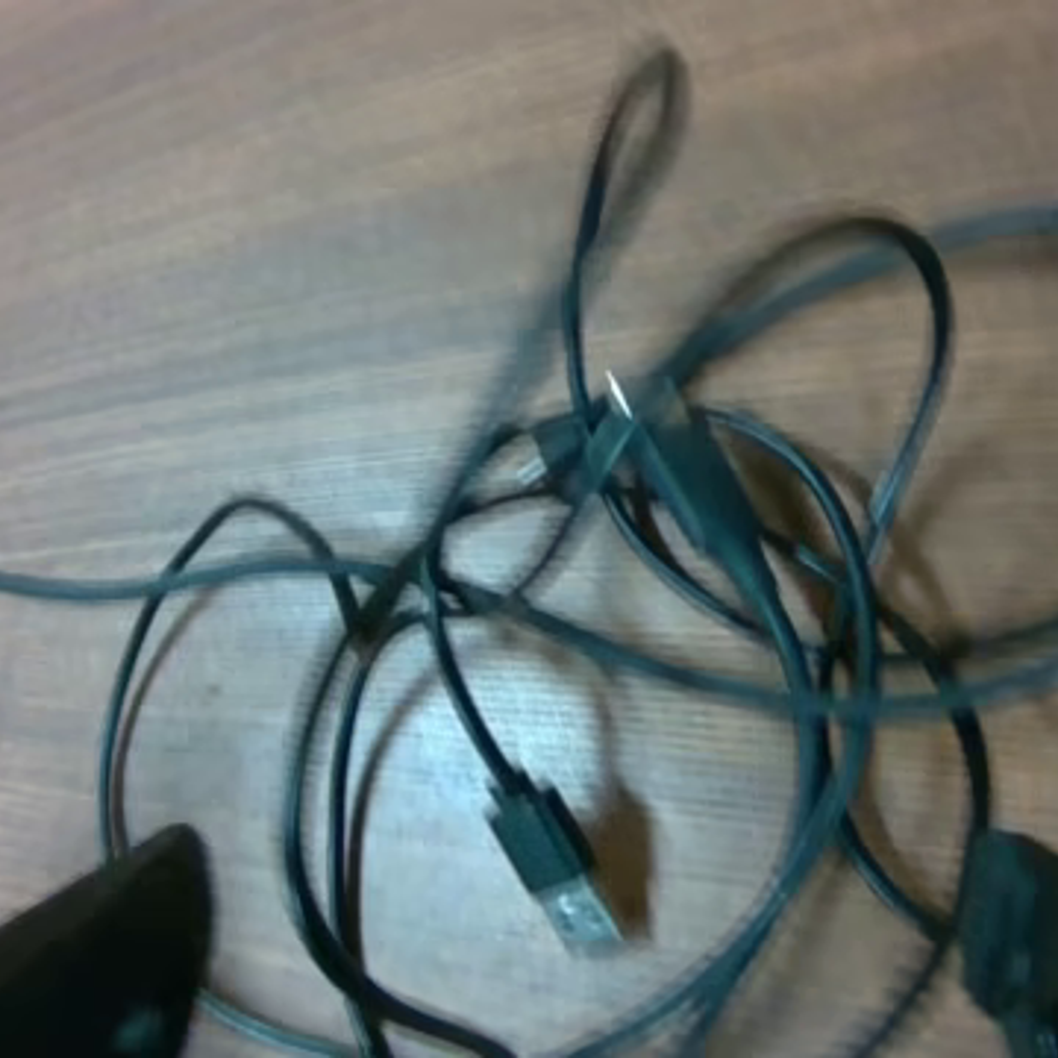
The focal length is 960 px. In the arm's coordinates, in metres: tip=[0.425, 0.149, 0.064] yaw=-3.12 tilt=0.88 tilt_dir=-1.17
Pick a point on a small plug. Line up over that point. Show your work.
Small plug: pixel (536, 827)
Going straight down, the gripper lands at: (789, 886)
Error right in the image ~ -0.043 m
Error up in the image ~ 0.010 m
Image right, in the arm's axes = (cos(yaw), sin(yaw)) = (cos(-3.12), sin(-3.12)) = (-1.000, -0.022)
Image up, in the arm's axes = (-sin(yaw), cos(yaw)) = (0.022, -1.000)
Move = error right * image right + error up * image up = -0.043 * (-1.000, -0.022) + 0.010 * (0.022, -1.000) = (0.043, -0.009) m
Goal = tip + move = (0.425, 0.149) + (0.043, -0.009) = (0.468, 0.140) m
Distance to move = sqrt(0.043**2 + (-0.009)**2) = 0.044 m
Lined up already (within 0.02 m)? 0.044 >= 0.02, so no
